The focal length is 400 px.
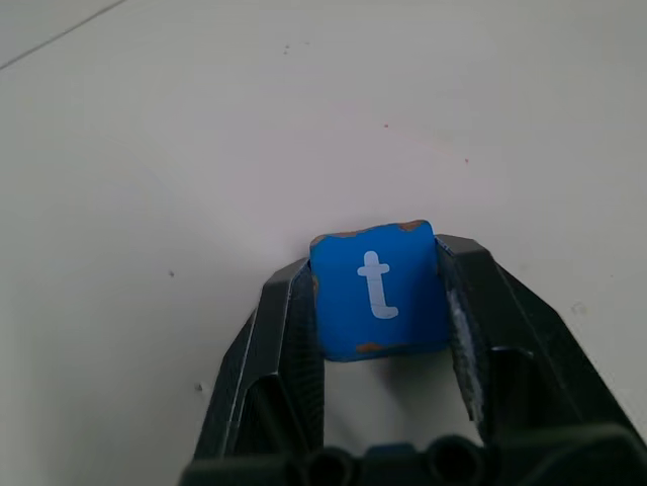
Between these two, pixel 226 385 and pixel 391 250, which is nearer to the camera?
pixel 226 385

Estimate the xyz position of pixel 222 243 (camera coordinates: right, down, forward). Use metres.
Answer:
(-0.027, 0.000, 0.113)

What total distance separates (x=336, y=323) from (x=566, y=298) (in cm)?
5.6

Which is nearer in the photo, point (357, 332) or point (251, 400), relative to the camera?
point (251, 400)

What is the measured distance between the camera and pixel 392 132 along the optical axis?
0.392ft

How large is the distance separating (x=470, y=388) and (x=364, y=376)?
26 mm

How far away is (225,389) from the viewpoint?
0.210ft

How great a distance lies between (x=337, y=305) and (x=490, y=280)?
38 mm

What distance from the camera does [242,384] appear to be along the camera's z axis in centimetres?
6.4

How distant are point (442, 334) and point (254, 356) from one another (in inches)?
1.78

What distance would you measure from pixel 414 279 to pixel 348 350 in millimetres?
23

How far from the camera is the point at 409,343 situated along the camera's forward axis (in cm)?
9.0

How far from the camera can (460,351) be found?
0.255ft

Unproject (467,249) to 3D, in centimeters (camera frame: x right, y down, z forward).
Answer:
(3.0, 0.1, 8.1)

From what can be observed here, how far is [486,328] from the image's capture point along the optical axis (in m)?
0.07

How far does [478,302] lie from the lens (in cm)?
6.8

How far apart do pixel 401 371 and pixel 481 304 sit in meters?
0.03

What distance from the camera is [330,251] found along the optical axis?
10.0 cm

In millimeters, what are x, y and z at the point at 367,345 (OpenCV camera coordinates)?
(11, 23, 91)

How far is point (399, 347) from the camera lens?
0.09m

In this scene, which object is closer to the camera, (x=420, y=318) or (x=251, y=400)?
(x=251, y=400)
